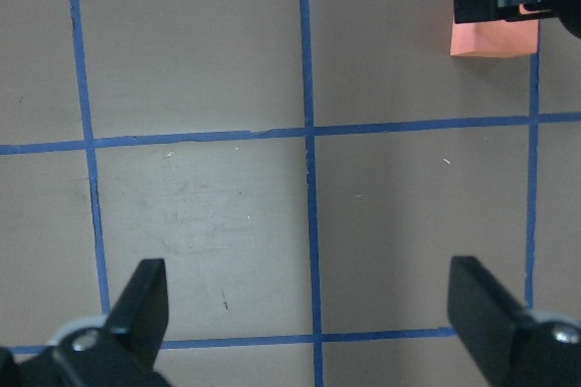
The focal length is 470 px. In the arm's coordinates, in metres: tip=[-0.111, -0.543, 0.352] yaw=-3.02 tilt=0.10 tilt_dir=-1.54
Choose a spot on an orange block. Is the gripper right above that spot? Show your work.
Orange block: pixel (501, 38)
Where the gripper would land: (289, 152)
Offset right in the image ≈ 0.197 m
Offset up in the image ≈ 0.110 m
Image right, in the arm's axes = (cos(yaw), sin(yaw)) = (cos(-3.02), sin(-3.02)) = (-0.993, -0.121)
Image up, in the arm's axes = (-sin(yaw), cos(yaw)) = (0.121, -0.993)
Move = offset right × image right + offset up × image up = 0.197 × (-0.993, -0.121) + 0.110 × (0.121, -0.993) = (-0.182, -0.133) m
New position = tip + move = (-0.111, -0.543) + (-0.182, -0.133) = (-0.293, -0.676) m
Distance to move = √((-0.182)² + (-0.133)²) = 0.225 m
Lined up (within 0.02 m)? 0.225 ≥ 0.02, so no
